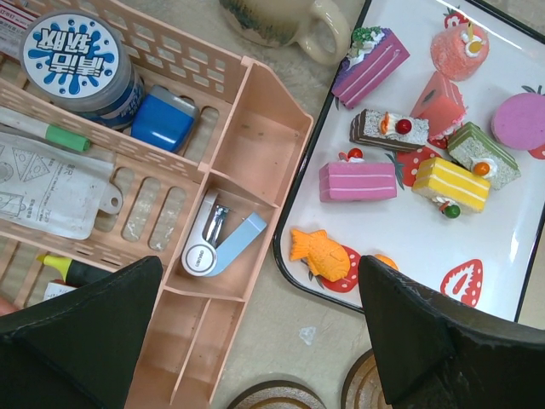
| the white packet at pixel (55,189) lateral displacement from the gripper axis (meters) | left by 0.161 |
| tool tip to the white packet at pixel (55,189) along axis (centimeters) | 9.9 |
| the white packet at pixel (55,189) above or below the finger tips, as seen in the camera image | above |
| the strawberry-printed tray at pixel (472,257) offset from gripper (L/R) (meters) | right by 0.214 |
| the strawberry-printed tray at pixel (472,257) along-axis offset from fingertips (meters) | 0.110 |
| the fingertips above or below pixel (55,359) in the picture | above |
